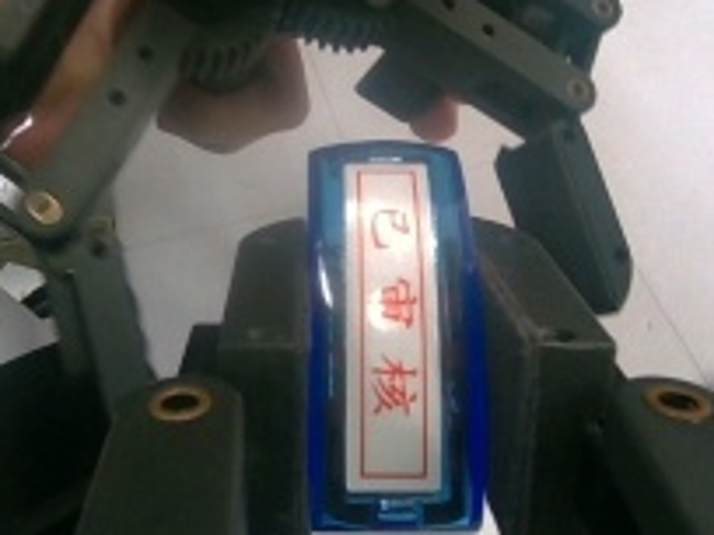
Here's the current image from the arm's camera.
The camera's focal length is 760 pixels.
<question>Between the point at x=145, y=166 and the point at x=22, y=19, which is at greater depth?
A) the point at x=145, y=166 B) the point at x=22, y=19</question>
<answer>A</answer>
<question>Is the point at x=239, y=99 nearer to the camera than the blue stamp @ x=390, y=347, or the other way round?
A) the blue stamp @ x=390, y=347 B) the point at x=239, y=99</question>
<answer>A</answer>
<question>Is the point at x=267, y=372 less than 100 millimetres away from where the picture was taken?
A) Yes B) No</question>
<answer>A</answer>
<question>Is distance camera to the point at x=453, y=270 smaller than 200 millimetres?
A) No B) Yes</question>
<answer>B</answer>
<question>Measure the blue stamp @ x=390, y=347 to the point at x=453, y=270, straight line. Roughly is fine.</question>
<answer>12 millimetres.</answer>
<question>How far is the point at x=22, y=19 from the point at x=523, y=414?
A) 105 millimetres B) 150 millimetres</question>
<answer>A</answer>
